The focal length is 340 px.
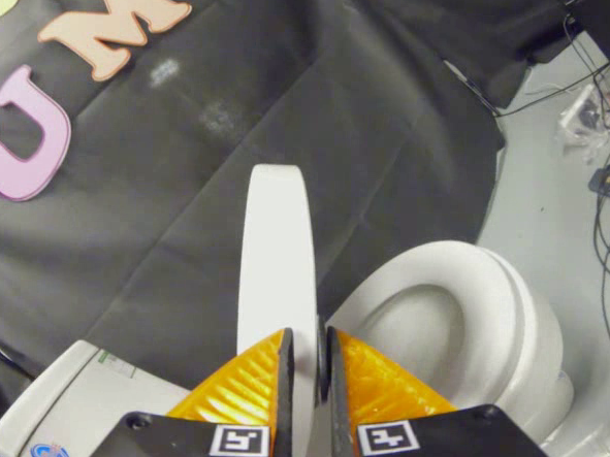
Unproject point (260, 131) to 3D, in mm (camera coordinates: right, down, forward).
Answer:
(-100, -247, 721)

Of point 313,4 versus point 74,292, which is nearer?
point 74,292

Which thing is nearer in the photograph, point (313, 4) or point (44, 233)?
point (44, 233)

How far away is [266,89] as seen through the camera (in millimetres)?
735

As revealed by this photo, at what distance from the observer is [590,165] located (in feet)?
1.659

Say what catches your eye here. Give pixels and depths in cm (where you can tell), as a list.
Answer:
- grey floor (549, 230): 55.4 cm
- white toilet lid (276, 250)

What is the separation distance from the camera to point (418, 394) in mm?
91

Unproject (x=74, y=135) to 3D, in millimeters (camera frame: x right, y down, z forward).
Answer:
(-495, -215, 576)

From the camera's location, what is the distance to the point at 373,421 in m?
0.080

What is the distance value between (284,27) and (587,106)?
31.82 inches

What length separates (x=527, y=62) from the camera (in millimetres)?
892

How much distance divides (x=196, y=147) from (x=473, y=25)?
3.277 ft

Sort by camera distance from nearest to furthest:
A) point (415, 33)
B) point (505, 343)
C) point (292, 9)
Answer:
point (505, 343)
point (292, 9)
point (415, 33)

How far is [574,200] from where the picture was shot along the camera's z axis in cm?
52.1

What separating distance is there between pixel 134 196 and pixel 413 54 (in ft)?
3.010

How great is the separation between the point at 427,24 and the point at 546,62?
48.2cm

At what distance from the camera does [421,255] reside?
0.879 ft

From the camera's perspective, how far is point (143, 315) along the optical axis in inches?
23.51
